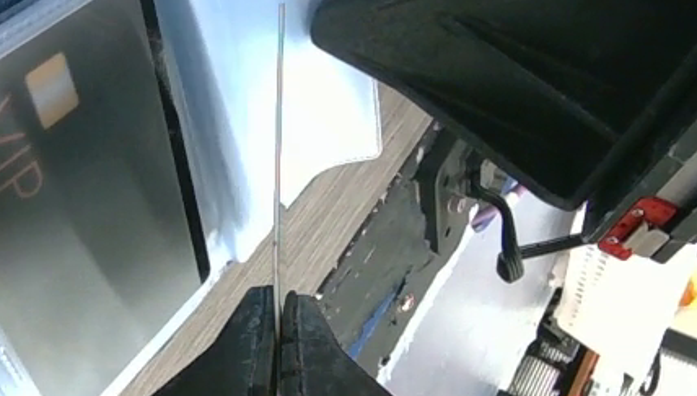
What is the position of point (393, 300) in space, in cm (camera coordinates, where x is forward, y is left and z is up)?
(34.1, -2.1, -4.9)

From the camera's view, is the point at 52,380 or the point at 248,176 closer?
the point at 52,380

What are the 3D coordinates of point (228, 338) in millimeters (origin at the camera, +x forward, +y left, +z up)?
(109, 19, -22)

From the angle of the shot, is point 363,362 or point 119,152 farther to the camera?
point 363,362

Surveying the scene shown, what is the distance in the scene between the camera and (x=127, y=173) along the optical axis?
13.7cm

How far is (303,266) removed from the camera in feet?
0.828

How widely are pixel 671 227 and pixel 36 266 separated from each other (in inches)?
5.15

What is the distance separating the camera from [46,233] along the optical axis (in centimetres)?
12.4

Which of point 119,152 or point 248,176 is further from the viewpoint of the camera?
point 248,176

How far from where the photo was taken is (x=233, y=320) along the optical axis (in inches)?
4.70

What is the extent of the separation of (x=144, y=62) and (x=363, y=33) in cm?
6.4

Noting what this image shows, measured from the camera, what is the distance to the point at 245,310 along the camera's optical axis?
12.4 cm

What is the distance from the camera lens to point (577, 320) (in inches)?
32.68

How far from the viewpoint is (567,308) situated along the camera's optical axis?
0.838 metres

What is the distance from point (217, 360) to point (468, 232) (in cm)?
34.1

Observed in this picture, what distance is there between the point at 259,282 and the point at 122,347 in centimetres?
7.1

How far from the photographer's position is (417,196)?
33.3 centimetres

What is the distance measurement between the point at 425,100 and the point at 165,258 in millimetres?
76

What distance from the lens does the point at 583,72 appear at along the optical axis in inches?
6.40

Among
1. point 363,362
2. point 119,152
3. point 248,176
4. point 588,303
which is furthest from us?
point 588,303

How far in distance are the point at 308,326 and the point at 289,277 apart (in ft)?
0.430

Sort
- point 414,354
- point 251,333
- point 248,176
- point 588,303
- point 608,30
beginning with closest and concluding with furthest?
point 251,333, point 608,30, point 248,176, point 414,354, point 588,303

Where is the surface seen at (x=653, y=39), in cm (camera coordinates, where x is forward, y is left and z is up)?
(15.0, -6.2, 3.2)
